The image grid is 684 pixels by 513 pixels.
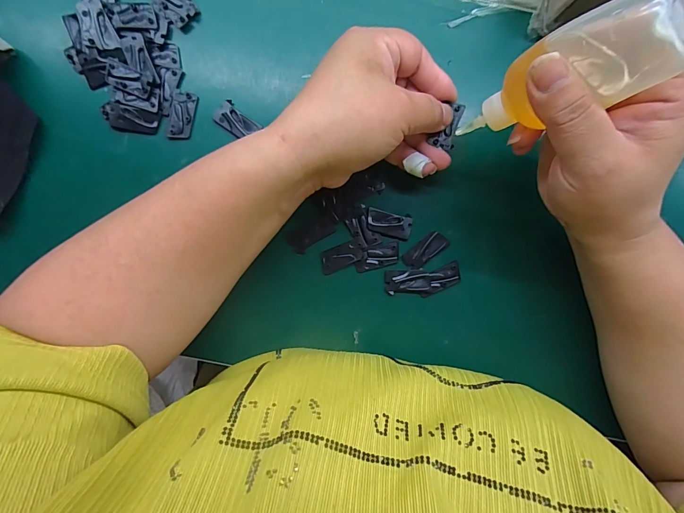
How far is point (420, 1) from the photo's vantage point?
271mm

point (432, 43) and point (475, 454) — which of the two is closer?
point (475, 454)

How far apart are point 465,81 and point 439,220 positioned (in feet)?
0.336

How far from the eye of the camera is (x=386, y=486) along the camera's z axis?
0.549ft

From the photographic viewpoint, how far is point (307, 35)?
27.2 centimetres

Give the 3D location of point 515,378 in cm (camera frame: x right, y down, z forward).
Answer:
(13.2, 9.3, 28.7)

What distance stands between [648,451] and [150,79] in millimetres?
436

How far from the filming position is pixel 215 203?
0.207m

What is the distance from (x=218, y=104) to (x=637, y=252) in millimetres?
288

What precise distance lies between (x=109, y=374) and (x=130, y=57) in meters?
0.215

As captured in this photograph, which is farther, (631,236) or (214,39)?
(214,39)

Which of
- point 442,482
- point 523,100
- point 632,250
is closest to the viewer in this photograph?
point 442,482

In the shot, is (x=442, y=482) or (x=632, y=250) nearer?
(x=442, y=482)

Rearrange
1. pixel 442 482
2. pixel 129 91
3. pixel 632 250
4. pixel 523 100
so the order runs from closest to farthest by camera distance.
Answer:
pixel 442 482, pixel 523 100, pixel 632 250, pixel 129 91

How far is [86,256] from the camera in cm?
21.0

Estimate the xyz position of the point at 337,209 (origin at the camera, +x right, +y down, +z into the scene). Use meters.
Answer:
(-0.004, -0.035, 0.283)

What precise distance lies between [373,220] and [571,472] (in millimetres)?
187

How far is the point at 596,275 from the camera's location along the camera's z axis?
0.242 meters

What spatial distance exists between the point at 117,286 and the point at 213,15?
0.204 m

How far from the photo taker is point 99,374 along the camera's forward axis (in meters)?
0.201

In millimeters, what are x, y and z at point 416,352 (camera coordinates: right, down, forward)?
(57, 74, 289)

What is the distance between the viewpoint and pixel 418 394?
8.28 inches

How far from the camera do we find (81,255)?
210 mm
